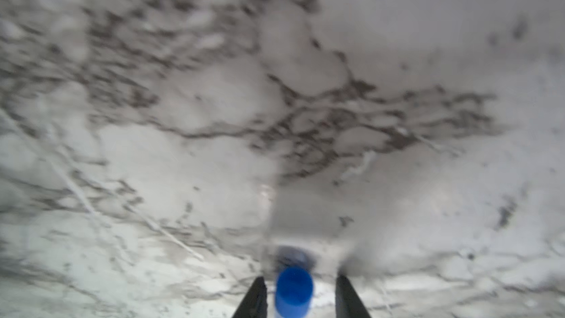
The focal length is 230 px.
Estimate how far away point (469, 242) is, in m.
0.08
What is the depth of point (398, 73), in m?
0.06
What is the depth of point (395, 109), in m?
0.06
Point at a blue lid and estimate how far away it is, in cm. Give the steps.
Position in the image: (294, 289)
Edges: (275, 291), (312, 295)
Apparent size = sqrt((312 - 275)^2 + (295 - 291)^2) = 37 px
Physical size: about 1.5 cm
Depth = focal length * physical size / apparent size = 230 * 1.5 / 37 = 9.3 cm
